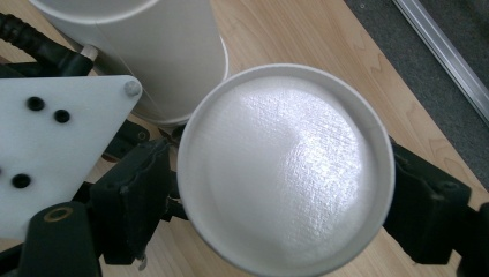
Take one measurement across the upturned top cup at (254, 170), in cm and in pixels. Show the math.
True span ≈ 6.3 cm
Edge pixels: (177, 170), (393, 170)
Span in the image = 393 - 177 = 216 px
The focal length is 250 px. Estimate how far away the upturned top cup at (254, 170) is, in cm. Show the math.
Distance from the camera = focal length * true span / span in the image = 250 * 6.3 / 216 = 7.3 cm
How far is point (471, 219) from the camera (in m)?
0.06
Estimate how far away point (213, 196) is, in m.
0.07
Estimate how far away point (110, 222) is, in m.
0.06
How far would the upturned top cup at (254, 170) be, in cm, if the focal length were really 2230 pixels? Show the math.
Distance from the camera = focal length * true span / span in the image = 2230 * 6.3 / 216 = 65.0 cm
